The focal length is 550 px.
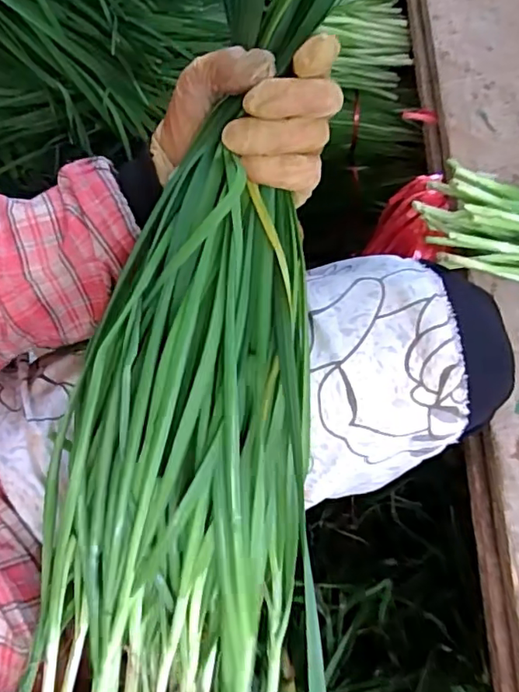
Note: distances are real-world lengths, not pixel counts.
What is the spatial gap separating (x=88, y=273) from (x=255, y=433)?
132 millimetres

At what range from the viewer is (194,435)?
0.266 metres

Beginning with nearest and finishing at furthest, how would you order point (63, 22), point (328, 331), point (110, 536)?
1. point (110, 536)
2. point (328, 331)
3. point (63, 22)

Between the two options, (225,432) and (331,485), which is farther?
(331,485)

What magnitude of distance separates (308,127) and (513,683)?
31.0cm

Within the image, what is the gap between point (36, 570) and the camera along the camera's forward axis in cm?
31.3

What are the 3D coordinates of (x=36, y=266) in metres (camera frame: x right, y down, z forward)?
(-0.125, -0.044, 0.292)

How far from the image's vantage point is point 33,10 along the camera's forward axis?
476mm

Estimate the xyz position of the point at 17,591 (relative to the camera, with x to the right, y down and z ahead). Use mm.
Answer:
(-130, 130, 290)

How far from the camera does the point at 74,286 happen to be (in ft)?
1.023

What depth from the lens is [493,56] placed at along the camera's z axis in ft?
1.563

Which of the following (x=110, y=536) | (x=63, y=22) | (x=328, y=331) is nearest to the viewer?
(x=110, y=536)

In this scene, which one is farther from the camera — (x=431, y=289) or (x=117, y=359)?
(x=431, y=289)

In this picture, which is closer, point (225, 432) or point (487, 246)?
point (225, 432)

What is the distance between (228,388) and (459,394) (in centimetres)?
12.3

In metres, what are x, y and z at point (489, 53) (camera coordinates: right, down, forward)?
(0.192, -0.250, 0.478)

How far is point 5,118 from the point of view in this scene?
0.513 meters

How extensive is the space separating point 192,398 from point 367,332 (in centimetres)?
10.2

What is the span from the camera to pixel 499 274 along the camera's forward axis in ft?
1.264

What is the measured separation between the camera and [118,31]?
501 mm

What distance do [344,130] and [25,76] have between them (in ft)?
1.102

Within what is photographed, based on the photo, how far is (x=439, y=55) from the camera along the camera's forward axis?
0.472 meters

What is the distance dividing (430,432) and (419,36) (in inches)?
14.87
